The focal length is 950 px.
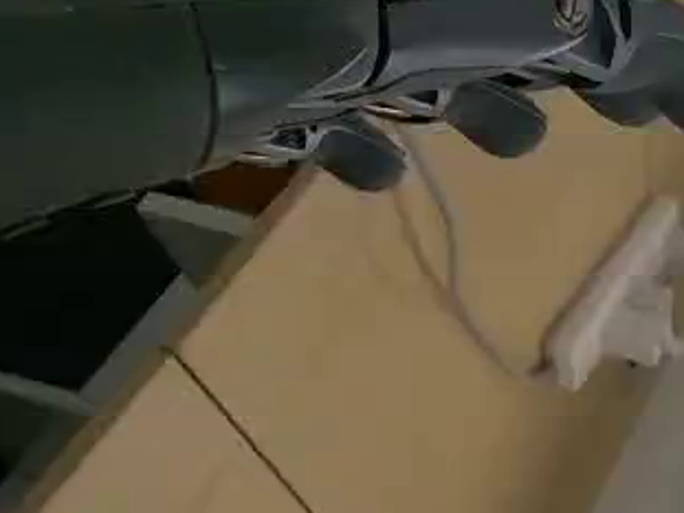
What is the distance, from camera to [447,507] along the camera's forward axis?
61.0 cm

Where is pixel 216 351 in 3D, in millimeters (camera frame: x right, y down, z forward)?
(-57, 46, 463)

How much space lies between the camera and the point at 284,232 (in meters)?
0.482

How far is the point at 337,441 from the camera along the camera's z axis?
53.1 cm

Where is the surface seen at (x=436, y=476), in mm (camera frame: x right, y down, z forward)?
(62, 142, 597)

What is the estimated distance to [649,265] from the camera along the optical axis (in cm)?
68.5

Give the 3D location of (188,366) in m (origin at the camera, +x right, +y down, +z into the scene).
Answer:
(-0.069, 0.052, 0.454)

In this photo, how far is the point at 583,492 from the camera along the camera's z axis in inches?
28.35

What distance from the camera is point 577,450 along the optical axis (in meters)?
0.705

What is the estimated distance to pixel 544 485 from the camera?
0.682 metres

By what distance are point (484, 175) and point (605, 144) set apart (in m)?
0.130

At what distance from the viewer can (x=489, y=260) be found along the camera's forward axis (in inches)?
23.31

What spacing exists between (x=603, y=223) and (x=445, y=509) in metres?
0.237

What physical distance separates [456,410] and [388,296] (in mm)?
108

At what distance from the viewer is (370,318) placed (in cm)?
53.2
